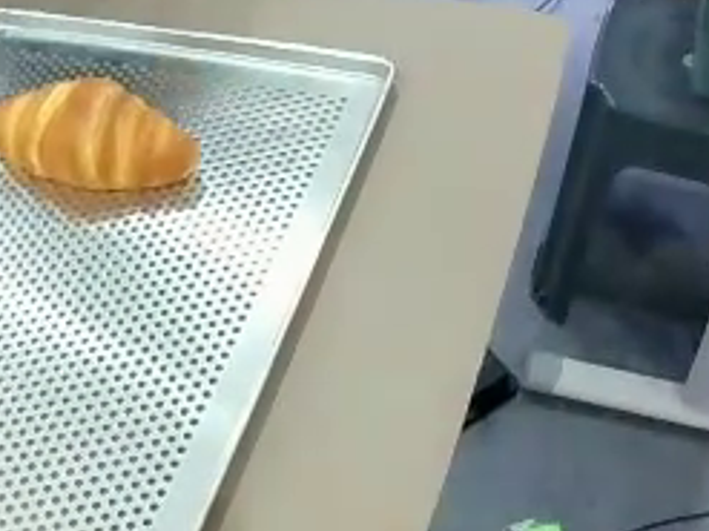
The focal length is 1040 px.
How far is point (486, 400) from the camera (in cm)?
145.2
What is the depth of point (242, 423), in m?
0.49
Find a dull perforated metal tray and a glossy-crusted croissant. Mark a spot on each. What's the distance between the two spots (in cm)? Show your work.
Dull perforated metal tray: at (33, 409), depth ≈ 53.3 cm
Glossy-crusted croissant: at (93, 139), depth ≈ 59.2 cm
Offset across the image ≈ 14.9 cm
Depth offset = 59.2 - 53.3 = 5.9 cm
Total distance = √(offset across the image² + depth offset²) = √(14.9² + 5.9²) = 16.0 cm
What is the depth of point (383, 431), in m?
0.49
